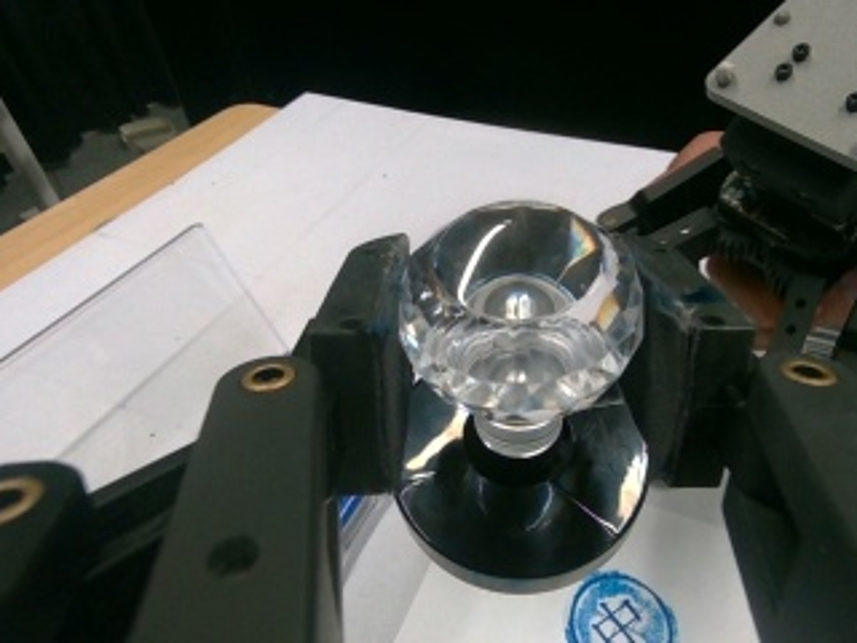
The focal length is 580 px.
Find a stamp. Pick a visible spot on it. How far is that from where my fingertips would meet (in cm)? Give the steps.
Where the fingertips would meet: at (505, 296), depth ≈ 10.8 cm
Stamp: at (619, 612), depth ≈ 23.4 cm
Ahead = object depth - fingertip depth = 23.4 - 10.8 = 12.6 cm
Right of the fingertips ≈ 5.2 cm
Down from the fingertips ≈ 12.2 cm
Total distance = sqrt(ahead^2 + right^2 + down^2) = sqrt(12.6^2 + 5.2^2 + 12.2^2) = 18.3 cm
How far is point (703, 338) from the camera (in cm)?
7.6
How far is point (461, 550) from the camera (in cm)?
9.8
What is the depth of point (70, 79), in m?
1.789
